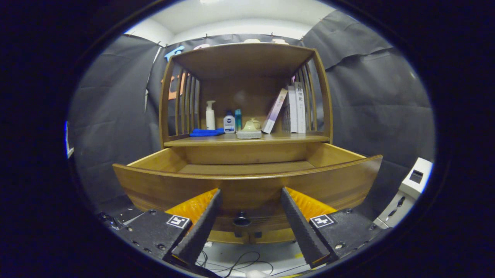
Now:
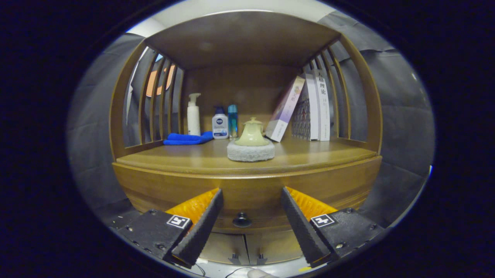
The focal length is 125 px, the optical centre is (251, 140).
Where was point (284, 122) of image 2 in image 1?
[272, 121]
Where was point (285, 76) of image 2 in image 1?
[276, 86]
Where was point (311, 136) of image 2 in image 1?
[292, 130]
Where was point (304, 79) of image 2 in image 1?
[286, 90]
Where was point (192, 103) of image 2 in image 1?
[209, 108]
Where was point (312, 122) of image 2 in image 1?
[292, 120]
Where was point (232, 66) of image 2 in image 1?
[237, 79]
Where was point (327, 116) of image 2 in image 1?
[303, 116]
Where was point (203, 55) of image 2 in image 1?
[216, 71]
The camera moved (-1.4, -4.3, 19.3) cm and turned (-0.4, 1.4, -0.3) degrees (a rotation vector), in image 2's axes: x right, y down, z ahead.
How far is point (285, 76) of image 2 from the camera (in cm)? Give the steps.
Same point in image 1: (276, 86)
Lens distortion: too large to triangulate
Depth ~ 46.3 cm
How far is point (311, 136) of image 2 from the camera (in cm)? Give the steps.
Same point in image 1: (292, 130)
Lens distortion: too large to triangulate
Depth ~ 33.8 cm
